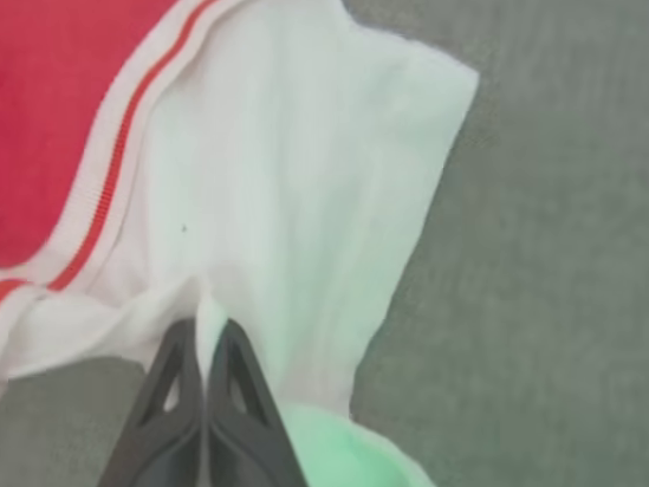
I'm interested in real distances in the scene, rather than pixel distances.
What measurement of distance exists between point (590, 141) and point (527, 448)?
8.3 centimetres

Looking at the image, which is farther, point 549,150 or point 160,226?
point 549,150

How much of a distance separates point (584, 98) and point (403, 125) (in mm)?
58

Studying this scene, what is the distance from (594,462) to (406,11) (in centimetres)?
12.9

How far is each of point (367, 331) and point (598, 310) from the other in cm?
5.8

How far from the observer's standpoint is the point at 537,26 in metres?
0.18

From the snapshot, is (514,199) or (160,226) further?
(514,199)

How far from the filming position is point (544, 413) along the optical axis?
15.7 centimetres

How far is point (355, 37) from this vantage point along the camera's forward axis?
0.16 meters

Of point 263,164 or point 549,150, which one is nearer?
point 263,164

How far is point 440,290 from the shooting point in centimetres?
16.0

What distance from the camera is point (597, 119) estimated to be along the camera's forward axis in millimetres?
178

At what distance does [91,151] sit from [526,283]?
0.388ft

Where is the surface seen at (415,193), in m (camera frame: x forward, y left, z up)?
(0.156, -0.022, 0.013)

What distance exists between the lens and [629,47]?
0.19 meters

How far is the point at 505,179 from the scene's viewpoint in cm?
16.9

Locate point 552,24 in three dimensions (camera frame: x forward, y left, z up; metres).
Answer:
(0.185, -0.065, 0.064)

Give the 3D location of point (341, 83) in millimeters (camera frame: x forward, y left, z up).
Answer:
(153, -4, 41)

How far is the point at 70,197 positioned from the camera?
146mm

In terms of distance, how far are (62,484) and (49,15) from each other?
13.1cm

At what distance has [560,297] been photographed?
0.16 m
